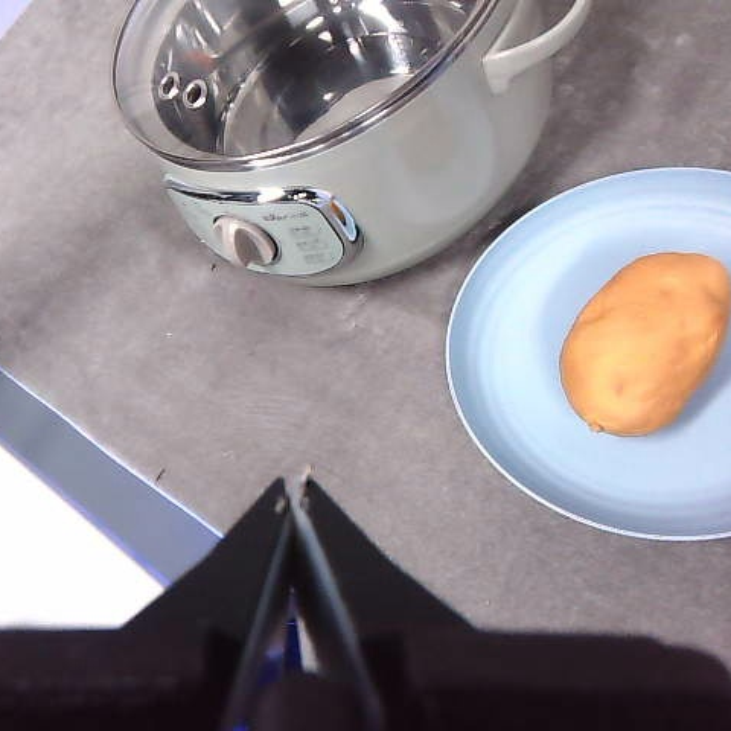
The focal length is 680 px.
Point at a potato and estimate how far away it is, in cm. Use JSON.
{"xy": [646, 343], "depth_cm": 30.6}
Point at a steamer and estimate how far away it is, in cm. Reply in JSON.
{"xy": [404, 169], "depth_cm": 35.2}
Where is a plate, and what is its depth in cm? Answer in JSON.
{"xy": [510, 413], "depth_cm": 37.1}
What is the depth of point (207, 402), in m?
0.46
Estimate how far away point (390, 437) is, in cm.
40.0
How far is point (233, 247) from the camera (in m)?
0.39
